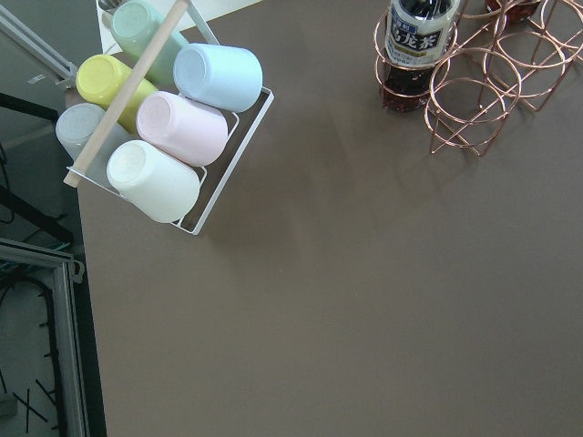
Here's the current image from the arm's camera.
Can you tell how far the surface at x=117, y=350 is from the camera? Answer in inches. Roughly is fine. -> It's roughly 22 inches from the lens.
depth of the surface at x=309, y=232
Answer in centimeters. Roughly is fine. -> The surface at x=309, y=232 sits about 55 centimeters away.
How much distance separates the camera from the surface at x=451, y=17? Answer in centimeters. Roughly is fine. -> Looks like 39 centimeters.
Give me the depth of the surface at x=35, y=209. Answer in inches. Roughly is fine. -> It's about 56 inches away.
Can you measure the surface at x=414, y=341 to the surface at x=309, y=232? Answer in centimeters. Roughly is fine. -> Looks like 18 centimeters.
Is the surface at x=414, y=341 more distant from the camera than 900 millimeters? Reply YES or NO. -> NO
